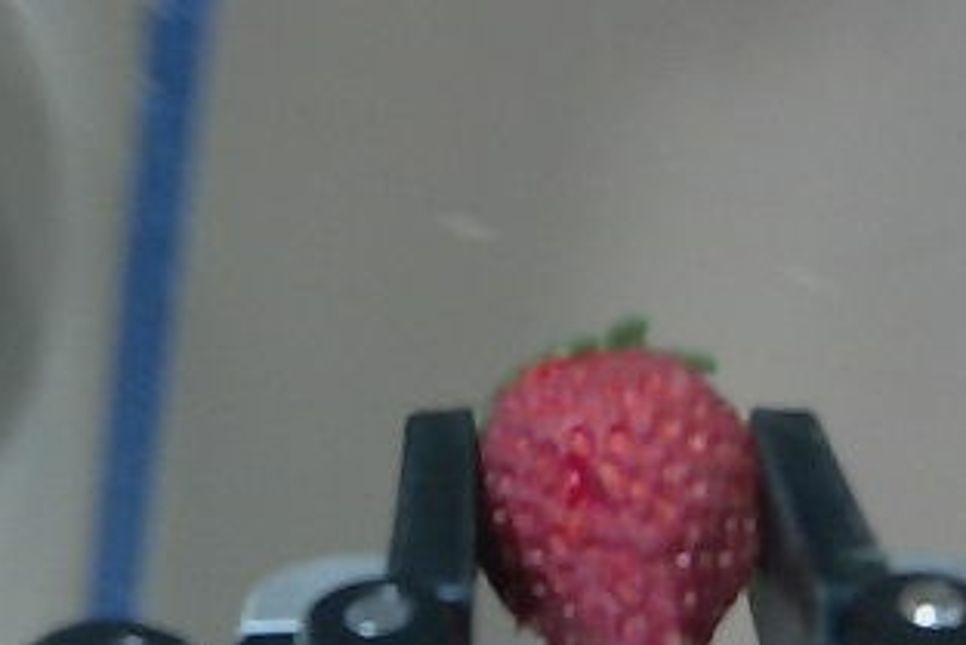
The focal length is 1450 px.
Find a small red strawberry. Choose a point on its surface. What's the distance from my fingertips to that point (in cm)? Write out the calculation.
Where the fingertips would meet: at (616, 494), depth ≈ 15.9 cm
Small red strawberry: at (615, 455), depth ≈ 14.1 cm
Ahead = object depth - fingertip depth = 14.1 - 15.9 = -1.8 cm
Right of the fingertips ≈ -0.1 cm
Down from the fingertips ≈ -0.8 cm
Total distance = √(ahead² + right² + down²) = √((-1.8)² + (-0.1)² + (-0.8)²) = 2.0 cm
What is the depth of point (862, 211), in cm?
23.4
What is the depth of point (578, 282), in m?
0.236
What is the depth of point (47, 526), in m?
0.249
